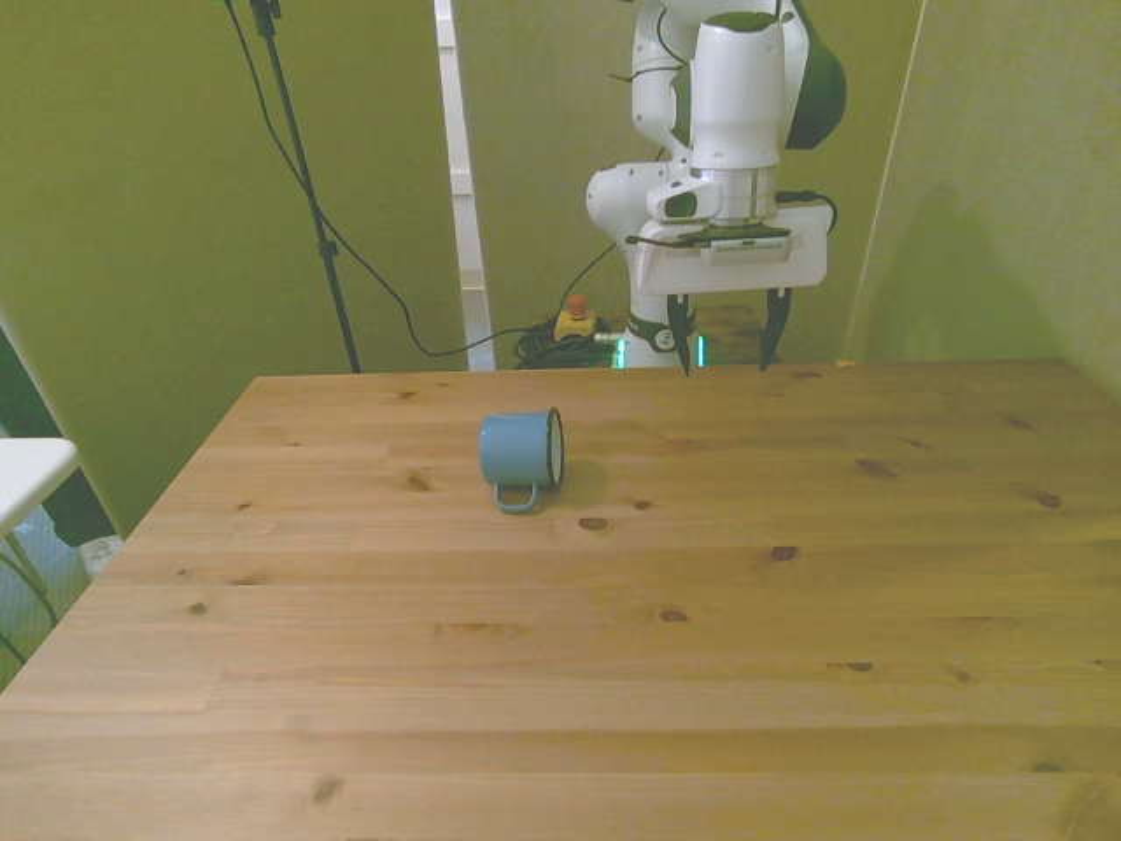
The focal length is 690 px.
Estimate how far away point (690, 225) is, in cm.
68.5
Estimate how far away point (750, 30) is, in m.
0.604
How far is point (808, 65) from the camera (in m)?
0.693
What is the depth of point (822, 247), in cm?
70.4
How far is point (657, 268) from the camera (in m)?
0.713
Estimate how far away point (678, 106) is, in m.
0.690
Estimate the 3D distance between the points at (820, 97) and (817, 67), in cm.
3.0
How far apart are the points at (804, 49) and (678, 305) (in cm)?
28.8
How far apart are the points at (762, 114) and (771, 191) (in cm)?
7.2
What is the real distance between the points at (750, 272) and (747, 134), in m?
0.139
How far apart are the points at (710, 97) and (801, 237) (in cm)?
16.9
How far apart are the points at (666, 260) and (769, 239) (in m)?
0.106
